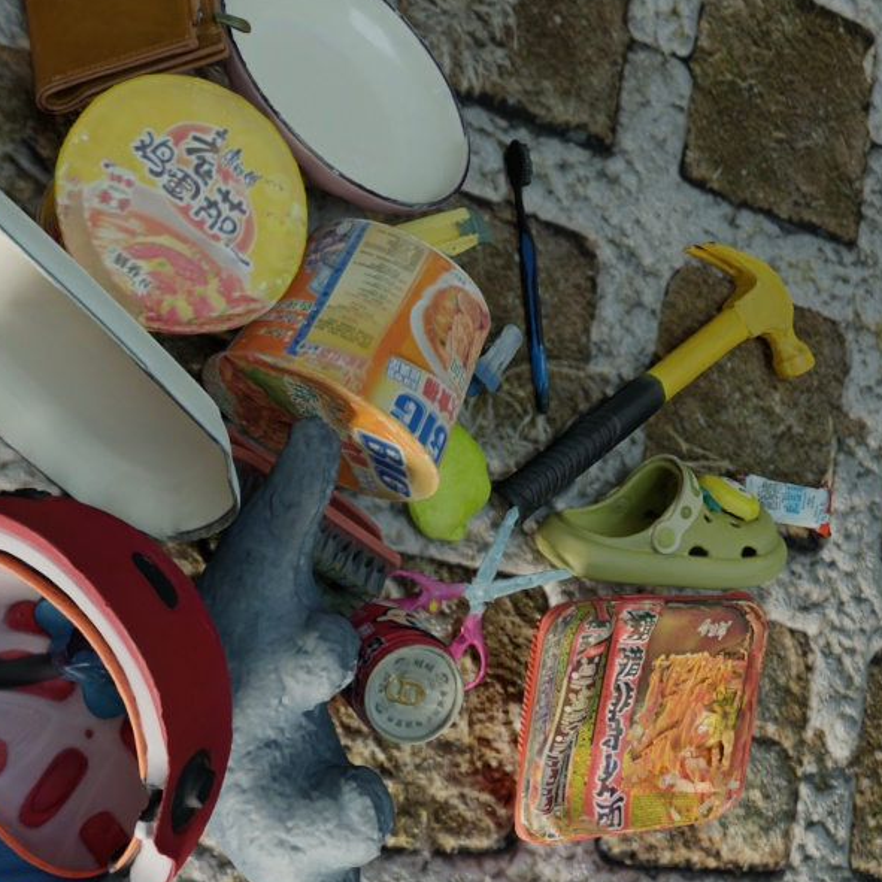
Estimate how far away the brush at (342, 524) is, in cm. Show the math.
Edges: (229, 425), (379, 597)
True span parallel to the image plane ≈ 13.6 cm
Span in the image = √((379 - 229)² + (597 - 425)²) = 228 px
Focal length ≈ 1370 px
Distance = focal length × true span / span in the image = 1370 × 13.6 / 228 = 81.7 cm
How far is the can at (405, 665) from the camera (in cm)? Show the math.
Edges: (401, 607), (401, 744)
True span parallel to the image plane ≈ 8.2 cm
Span in the image = 744 - 607 = 137 px
Distance = focal length × true span / span in the image = 1370 × 8.2 / 137 = 82.0 cm
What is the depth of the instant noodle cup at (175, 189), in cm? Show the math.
Edges: (44, 202), (307, 202)
True span parallel to the image plane ≈ 14.5 cm
Span in the image = 307 - 44 = 263 px
Distance = focal length × true span / span in the image = 1370 × 14.5 / 263 = 75.5 cm
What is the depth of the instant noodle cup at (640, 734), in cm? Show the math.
Edges: (520, 715), (755, 715)
True span parallel to the image plane ≈ 15.6 cm
Span in the image = 755 - 520 = 235 px
Distance = focal length × true span / span in the image = 1370 × 15.6 / 235 = 90.9 cm
